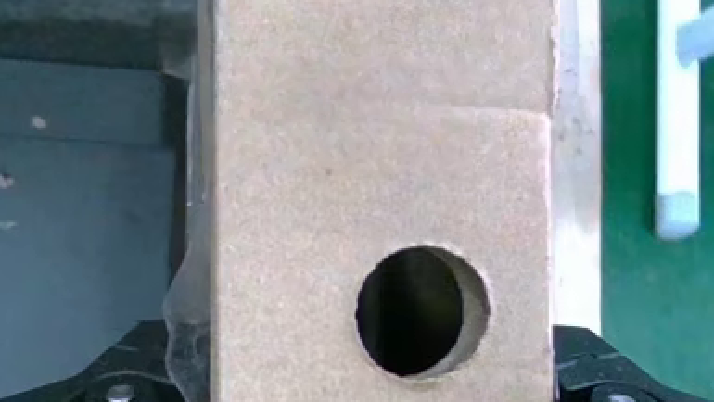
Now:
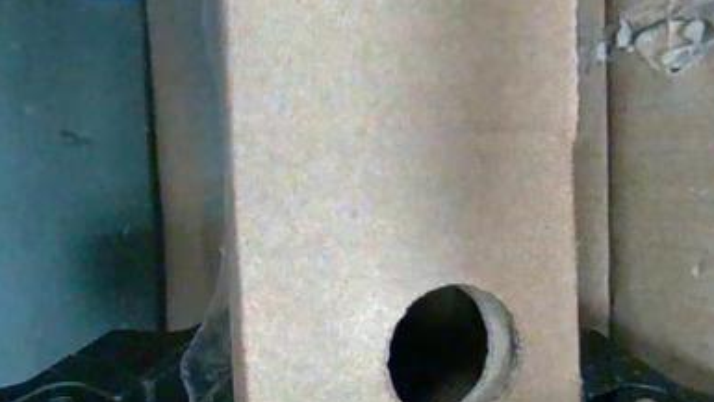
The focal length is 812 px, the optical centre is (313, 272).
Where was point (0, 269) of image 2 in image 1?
[90, 281]
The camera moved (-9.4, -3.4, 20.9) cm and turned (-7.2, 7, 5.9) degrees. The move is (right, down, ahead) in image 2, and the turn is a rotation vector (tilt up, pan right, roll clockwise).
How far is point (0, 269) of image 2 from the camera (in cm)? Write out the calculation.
In image 1: (90, 281)
Lens distortion: small
Without the rotation = (90, 281) rotated by (7.2, -7, -5.9) degrees = (-25, 206)
Parallax in y = 206 - 269 = -63 px
Pixels from centre = 206 - 272 = -66 px
Depth = (focal length * move down - pixels from centre * move ahead) / parallax = (812 * (-3.4) - (-66) * 20.9) / (-63) = (-2760.8 - (-1379.4)) / (-63) = -1381.4 / (-63) = 21.9 cm
